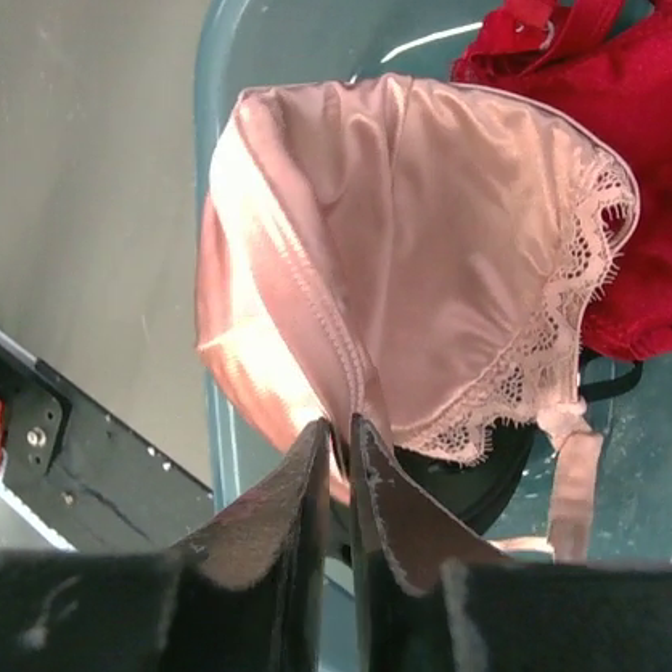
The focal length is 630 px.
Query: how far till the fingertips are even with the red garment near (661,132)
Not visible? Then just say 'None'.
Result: 13.7 cm.
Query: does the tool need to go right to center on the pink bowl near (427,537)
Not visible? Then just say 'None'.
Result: None
